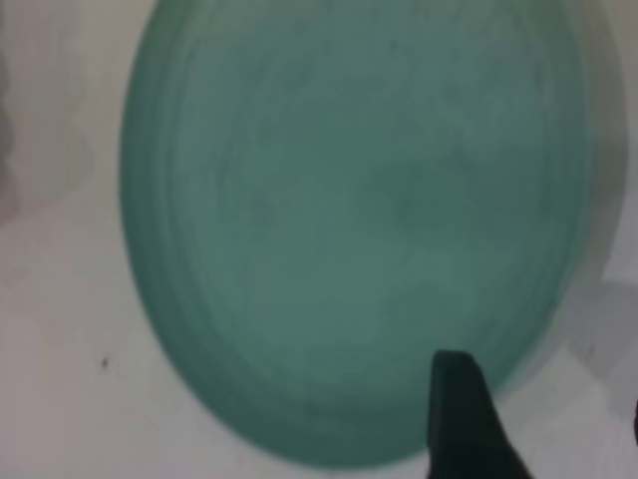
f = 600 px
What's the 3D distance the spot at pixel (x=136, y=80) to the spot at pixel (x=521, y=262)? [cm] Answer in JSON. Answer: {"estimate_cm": 19.6}
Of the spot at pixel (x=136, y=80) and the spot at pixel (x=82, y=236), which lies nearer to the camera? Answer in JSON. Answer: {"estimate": "spot at pixel (x=136, y=80)"}
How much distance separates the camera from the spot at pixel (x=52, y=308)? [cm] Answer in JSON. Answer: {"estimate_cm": 35.2}
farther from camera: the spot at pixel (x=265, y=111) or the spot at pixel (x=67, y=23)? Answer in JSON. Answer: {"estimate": "spot at pixel (x=67, y=23)"}
